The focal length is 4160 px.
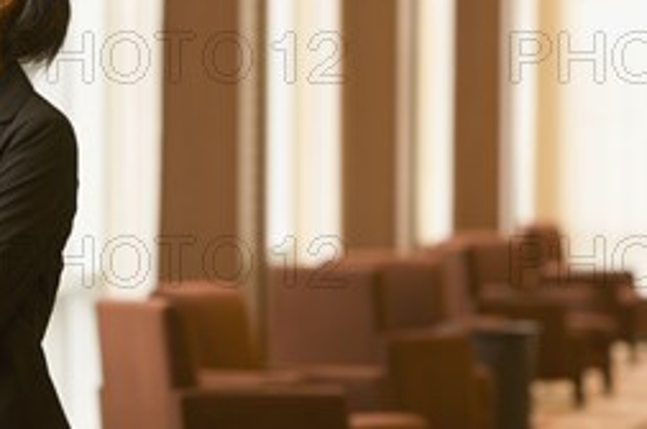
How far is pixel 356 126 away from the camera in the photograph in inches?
939

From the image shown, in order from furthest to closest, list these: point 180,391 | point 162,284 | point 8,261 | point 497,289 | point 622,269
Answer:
point 622,269, point 497,289, point 162,284, point 180,391, point 8,261

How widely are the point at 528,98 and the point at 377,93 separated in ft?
31.2

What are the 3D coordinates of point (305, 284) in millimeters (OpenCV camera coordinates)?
(-82, 321, 19035)

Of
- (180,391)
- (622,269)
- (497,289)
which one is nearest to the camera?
(180,391)

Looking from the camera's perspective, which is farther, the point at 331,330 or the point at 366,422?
the point at 331,330

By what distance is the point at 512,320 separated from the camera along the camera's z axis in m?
24.0

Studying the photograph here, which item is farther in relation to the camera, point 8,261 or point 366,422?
point 366,422

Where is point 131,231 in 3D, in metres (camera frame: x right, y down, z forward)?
(-0.82, 0.07, 17.73)

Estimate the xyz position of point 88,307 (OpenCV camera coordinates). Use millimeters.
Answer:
(-1036, 411, 18328)

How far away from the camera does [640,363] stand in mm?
29695

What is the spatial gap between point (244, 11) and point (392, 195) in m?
5.39

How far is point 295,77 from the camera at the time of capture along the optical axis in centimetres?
2330

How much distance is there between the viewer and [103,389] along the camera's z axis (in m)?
14.9

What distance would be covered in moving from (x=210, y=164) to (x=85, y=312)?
0.86 m

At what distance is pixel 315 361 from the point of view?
19.0m

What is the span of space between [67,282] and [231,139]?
110 cm

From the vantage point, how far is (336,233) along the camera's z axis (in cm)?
2384

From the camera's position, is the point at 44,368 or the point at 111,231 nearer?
the point at 44,368

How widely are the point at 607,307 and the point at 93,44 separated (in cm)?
1051

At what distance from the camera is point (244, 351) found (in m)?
16.3

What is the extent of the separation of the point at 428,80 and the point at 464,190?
2.62ft

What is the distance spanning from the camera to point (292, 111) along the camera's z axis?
23.4 meters
